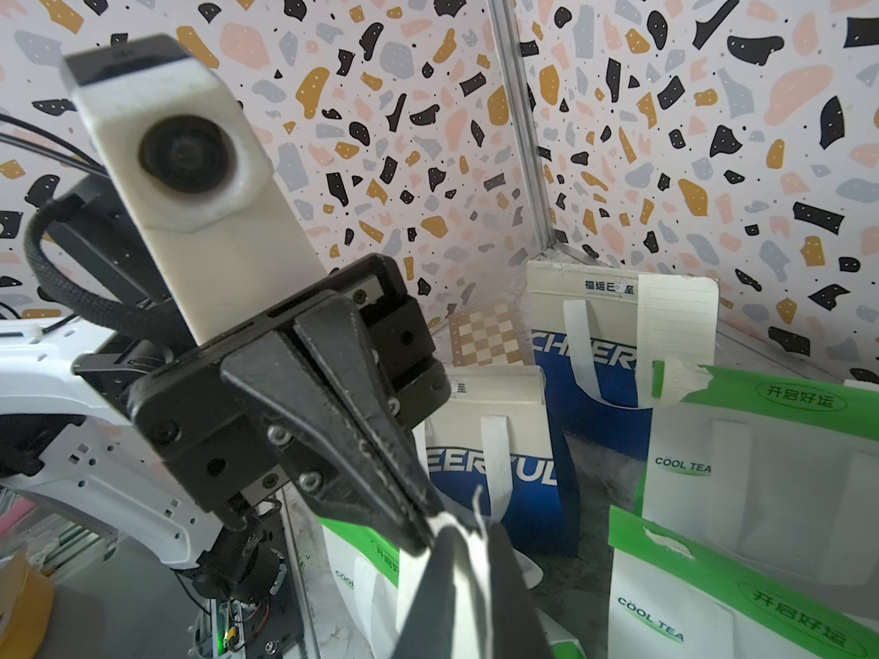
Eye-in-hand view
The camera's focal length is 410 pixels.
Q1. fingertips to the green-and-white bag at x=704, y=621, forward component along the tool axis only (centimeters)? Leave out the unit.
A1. 7.4

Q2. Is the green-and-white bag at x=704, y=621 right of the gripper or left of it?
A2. right

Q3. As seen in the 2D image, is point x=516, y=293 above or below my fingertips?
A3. above

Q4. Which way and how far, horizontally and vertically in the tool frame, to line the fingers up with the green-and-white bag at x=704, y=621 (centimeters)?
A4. right by 13.3 and down by 16.4

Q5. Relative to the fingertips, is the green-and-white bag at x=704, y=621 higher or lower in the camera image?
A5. lower

